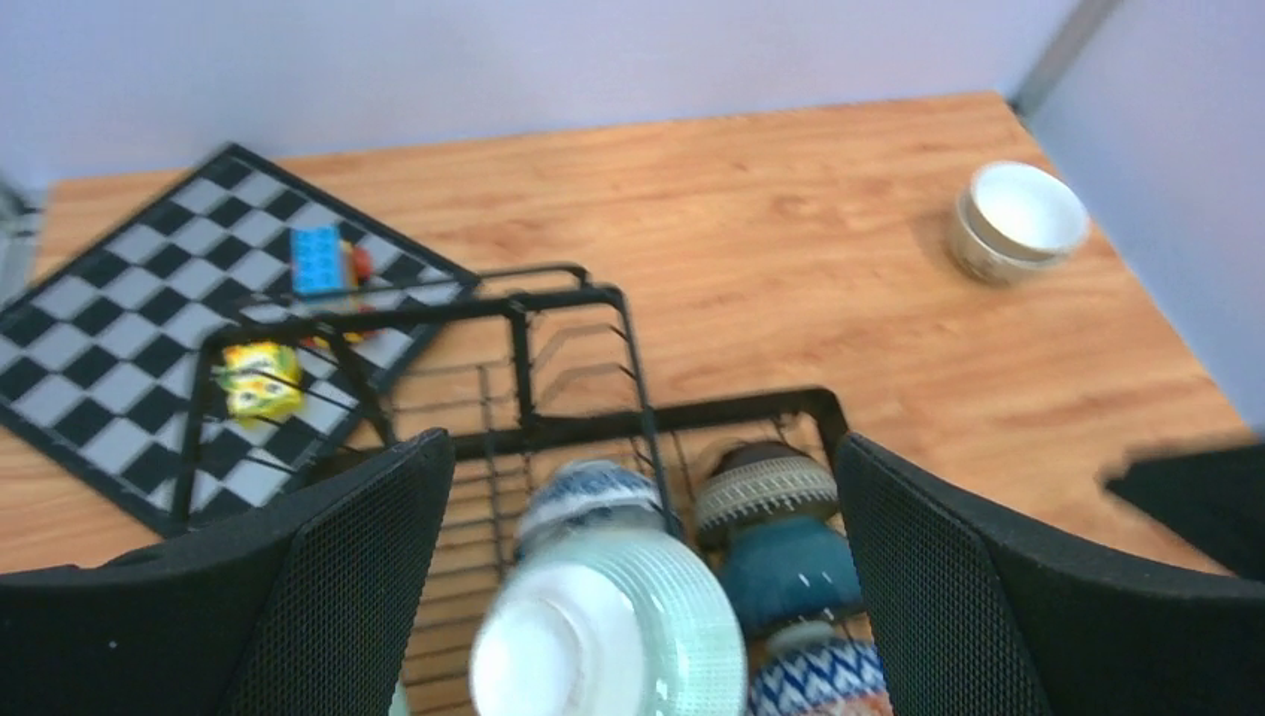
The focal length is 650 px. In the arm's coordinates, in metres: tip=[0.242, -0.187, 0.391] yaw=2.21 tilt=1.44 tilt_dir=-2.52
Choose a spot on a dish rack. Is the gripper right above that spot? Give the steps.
Dish rack: at (528, 379)
Going straight down, the gripper lands at: (612, 565)
Offset right in the picture: about -0.051 m
Offset up in the picture: about 0.144 m
Picture right, in the arm's axes = (cos(yaw), sin(yaw)) = (cos(2.21), sin(2.21)) = (-0.597, 0.803)
Picture up, in the arm's axes = (-sin(yaw), cos(yaw)) = (-0.803, -0.597)
Move = offset right * picture right + offset up * picture up = -0.051 * (-0.597, 0.803) + 0.144 * (-0.803, -0.597) = (-0.085, -0.127) m
Target = tip + move = (0.242, -0.187) + (-0.085, -0.127) = (0.157, -0.314) m
Length of the move = sqrt((-0.085)^2 + (-0.127)^2) = 0.153 m
Lined up (within 0.02 m)? 0.153 >= 0.02, so no
